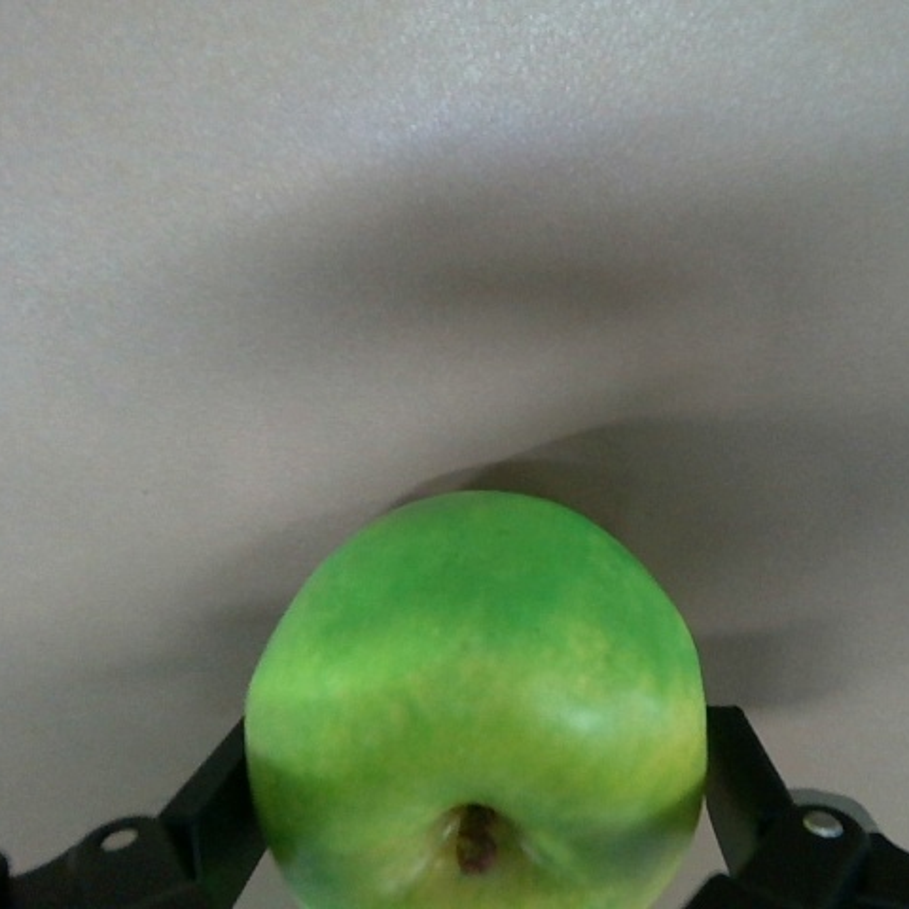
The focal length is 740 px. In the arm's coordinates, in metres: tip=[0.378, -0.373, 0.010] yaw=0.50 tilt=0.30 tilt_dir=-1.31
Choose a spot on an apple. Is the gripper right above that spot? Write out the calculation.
Apple: pixel (480, 703)
Going straight down, the gripper lands at: (505, 670)
Error right in the picture ≈ 0.005 m (measured in the arm's xy plane; from this camera angle, the point appears left of the landing spot)
Error up in the picture ≈ 0.046 m (measured in the arm's xy plane; from this camera angle, the point appears below the landing spot)
Picture right, in the arm's axes = (cos(yaw), sin(yaw)) = (cos(0.50), sin(0.50)) = (0.878, 0.479)
Picture up, in the arm's axes = (-sin(yaw), cos(yaw)) = (-0.479, 0.878)
Move = error right × picture right + error up × picture up = 0.005 × (0.878, 0.479) + 0.046 × (-0.479, 0.878) = (-0.018, 0.043) m
New position = tip + move = (0.378, -0.373) + (-0.018, 0.043) = (0.360, -0.330) m
Length of the move = √((-0.018)² + 0.043²) = 0.047 m
Lined up (within 0.02 m)? 0.047 ≥ 0.02, so no
